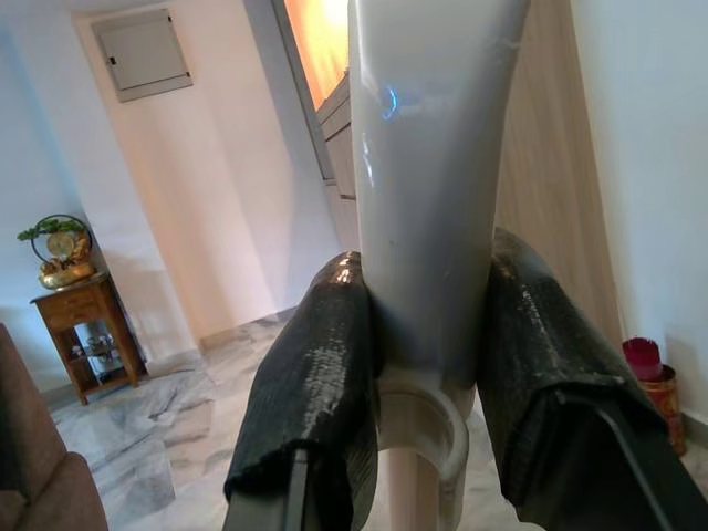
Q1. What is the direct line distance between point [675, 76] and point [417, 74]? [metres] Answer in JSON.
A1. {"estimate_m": 1.110}

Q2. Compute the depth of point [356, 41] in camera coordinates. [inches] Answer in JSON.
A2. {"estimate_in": 2.5}

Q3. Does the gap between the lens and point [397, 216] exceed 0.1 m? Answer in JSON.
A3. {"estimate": false}

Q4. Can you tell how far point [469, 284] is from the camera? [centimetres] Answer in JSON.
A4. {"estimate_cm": 6.9}

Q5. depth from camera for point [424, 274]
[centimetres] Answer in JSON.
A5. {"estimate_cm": 6.8}

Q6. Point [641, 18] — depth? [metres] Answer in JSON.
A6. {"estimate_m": 0.932}

